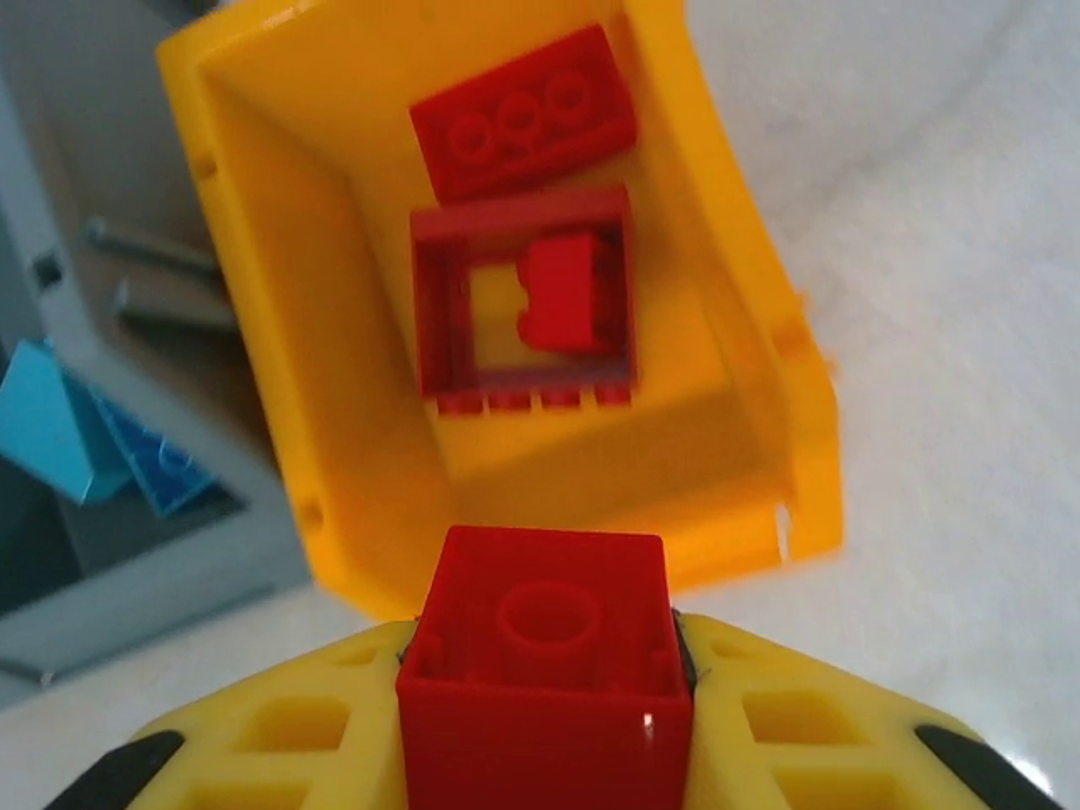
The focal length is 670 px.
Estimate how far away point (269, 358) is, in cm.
15.6
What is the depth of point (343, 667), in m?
0.076
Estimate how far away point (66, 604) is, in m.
0.190
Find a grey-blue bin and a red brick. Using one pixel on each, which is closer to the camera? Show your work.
Grey-blue bin: at (169, 583), depth ≈ 18.4 cm
Red brick: at (544, 658), depth ≈ 7.2 cm
Compare the depths: 7.2 < 18.4
Closer to the camera: red brick
